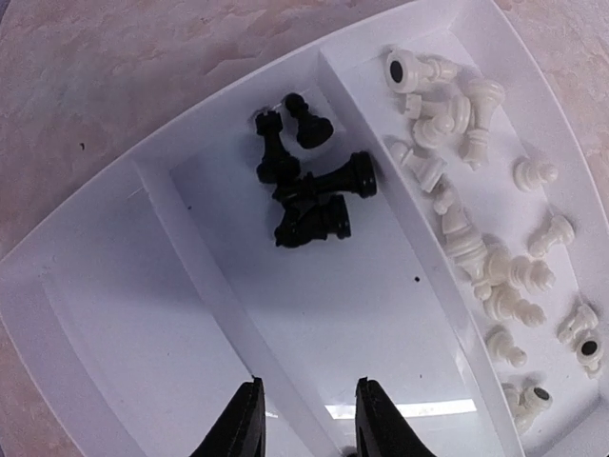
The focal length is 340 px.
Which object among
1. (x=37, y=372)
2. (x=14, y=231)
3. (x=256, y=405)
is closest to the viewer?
(x=256, y=405)

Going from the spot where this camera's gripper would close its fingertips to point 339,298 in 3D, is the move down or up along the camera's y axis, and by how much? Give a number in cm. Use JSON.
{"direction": "up", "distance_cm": 2.1}

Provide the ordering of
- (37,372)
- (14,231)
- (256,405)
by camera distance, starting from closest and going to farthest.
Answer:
(256,405) < (37,372) < (14,231)

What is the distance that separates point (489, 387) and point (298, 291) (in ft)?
0.358

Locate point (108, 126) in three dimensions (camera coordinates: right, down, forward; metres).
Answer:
(-0.100, -0.052, 0.144)

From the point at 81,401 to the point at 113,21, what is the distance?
0.207 m

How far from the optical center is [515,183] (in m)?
0.142

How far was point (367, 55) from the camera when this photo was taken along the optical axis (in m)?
0.136

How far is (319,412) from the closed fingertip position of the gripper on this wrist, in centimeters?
6.2

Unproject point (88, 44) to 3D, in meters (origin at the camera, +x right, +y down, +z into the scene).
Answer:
(-0.124, -0.105, 0.144)

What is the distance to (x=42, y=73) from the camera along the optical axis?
14.5 cm

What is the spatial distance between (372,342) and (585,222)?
11.8cm

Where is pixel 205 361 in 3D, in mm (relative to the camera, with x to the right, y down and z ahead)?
(-47, 62, 144)

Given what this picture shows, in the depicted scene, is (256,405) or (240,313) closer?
(256,405)

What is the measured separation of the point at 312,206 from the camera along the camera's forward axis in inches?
5.33

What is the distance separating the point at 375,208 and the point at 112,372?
0.509 feet

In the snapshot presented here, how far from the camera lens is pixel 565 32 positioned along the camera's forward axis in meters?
0.142

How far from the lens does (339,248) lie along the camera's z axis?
14.3 cm

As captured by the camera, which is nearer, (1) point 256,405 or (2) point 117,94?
(1) point 256,405

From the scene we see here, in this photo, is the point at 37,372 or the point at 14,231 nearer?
the point at 37,372

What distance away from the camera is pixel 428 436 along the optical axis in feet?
0.472

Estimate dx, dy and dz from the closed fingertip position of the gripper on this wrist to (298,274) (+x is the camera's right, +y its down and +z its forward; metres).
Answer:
(-0.004, -0.031, 0.049)

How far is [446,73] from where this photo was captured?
0.136 meters

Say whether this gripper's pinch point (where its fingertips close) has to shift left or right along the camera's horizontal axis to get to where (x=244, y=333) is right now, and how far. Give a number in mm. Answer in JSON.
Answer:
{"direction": "left", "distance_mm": 28}

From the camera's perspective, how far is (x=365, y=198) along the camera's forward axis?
0.143 metres

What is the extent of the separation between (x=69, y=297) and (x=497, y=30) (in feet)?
0.797

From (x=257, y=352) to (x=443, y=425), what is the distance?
0.341 ft
